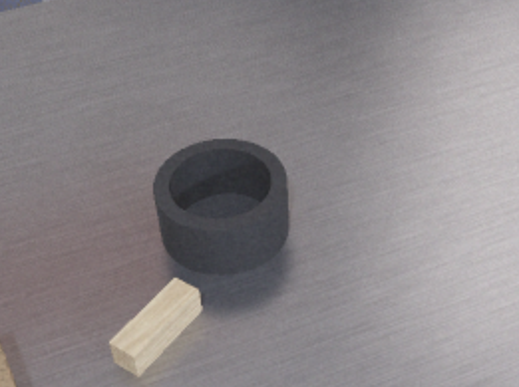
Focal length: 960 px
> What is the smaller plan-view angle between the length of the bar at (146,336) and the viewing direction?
39°
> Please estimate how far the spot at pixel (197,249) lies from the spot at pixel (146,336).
8 cm
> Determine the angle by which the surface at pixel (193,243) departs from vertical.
0°
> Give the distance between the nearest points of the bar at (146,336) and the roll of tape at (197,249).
3 cm
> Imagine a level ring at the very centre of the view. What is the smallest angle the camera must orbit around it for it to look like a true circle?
46°
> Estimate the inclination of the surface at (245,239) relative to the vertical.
0°
